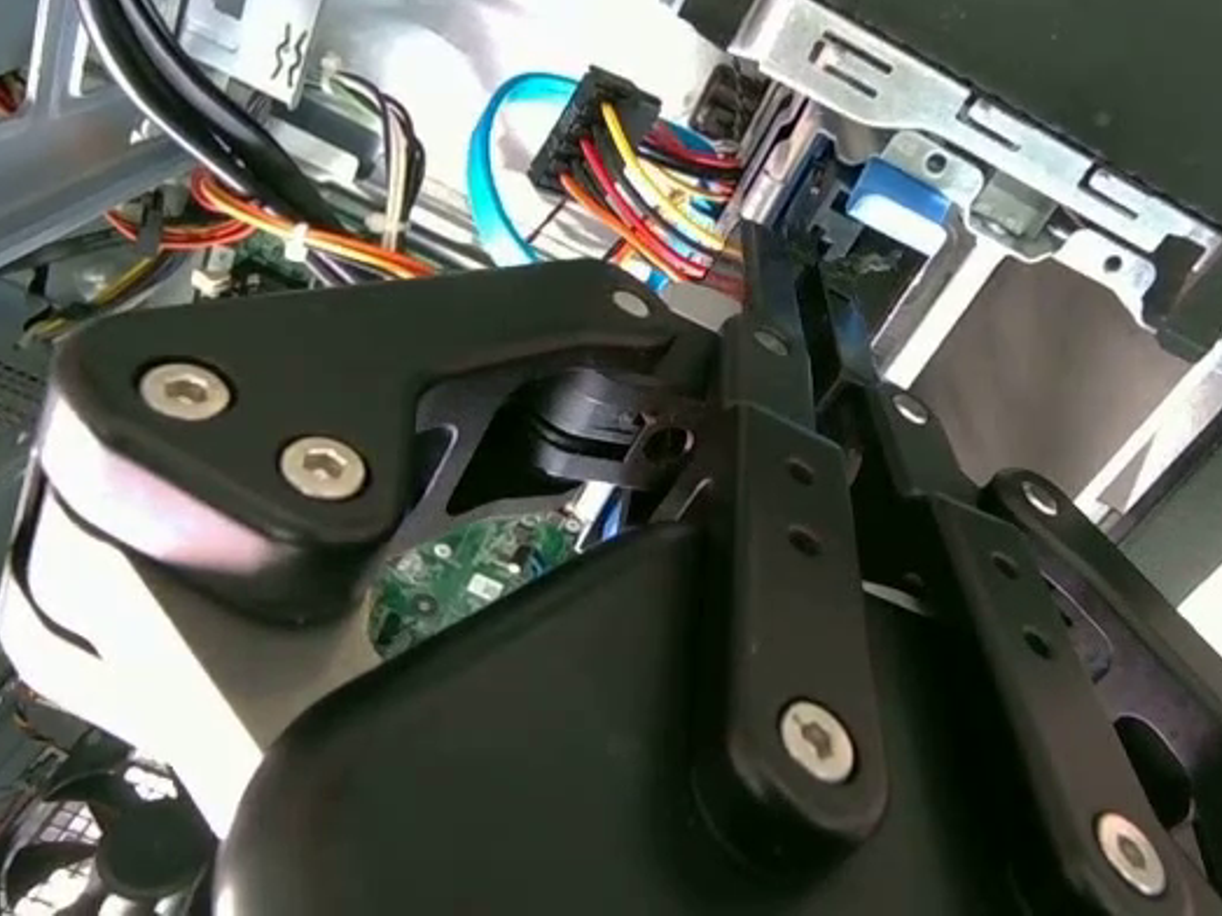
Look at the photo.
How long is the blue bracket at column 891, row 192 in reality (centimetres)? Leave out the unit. 1.7
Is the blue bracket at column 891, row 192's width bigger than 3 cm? no
